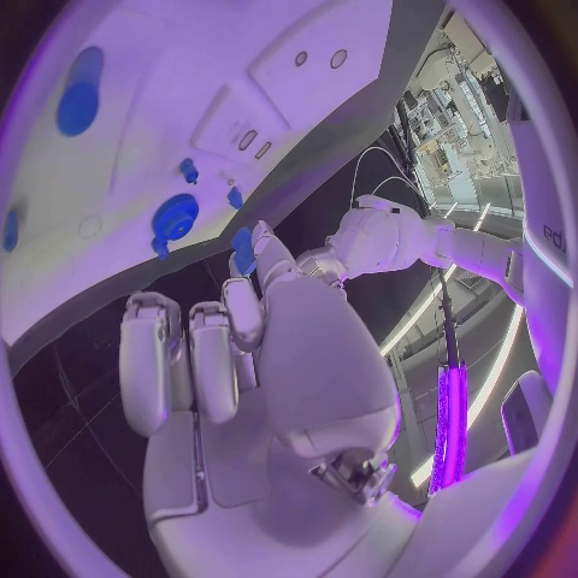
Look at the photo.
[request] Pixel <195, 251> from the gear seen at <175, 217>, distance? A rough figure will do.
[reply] 21 cm
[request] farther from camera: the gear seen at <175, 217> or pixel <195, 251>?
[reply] Pixel <195, 251>
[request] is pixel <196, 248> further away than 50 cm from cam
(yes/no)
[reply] No
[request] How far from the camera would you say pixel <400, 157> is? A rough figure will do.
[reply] 51 cm
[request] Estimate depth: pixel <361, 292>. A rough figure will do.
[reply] 109 cm
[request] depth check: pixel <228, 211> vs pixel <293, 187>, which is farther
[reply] Pixel <293, 187>
